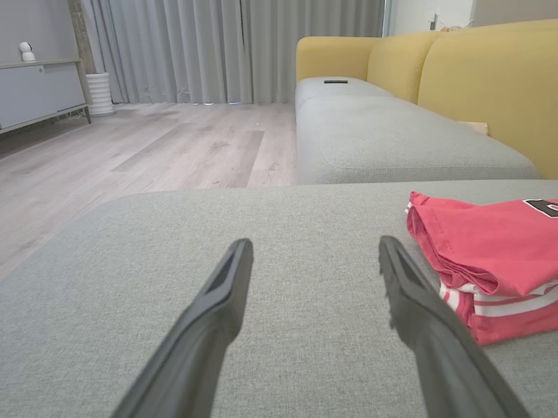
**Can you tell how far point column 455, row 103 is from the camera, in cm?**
122.3 cm

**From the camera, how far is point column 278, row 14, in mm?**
3455 mm

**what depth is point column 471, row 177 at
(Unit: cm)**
70.2 cm

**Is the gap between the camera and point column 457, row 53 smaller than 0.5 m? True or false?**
False

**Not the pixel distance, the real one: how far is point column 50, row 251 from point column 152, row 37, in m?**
3.886 m

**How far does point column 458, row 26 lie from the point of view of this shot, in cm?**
179.0 cm

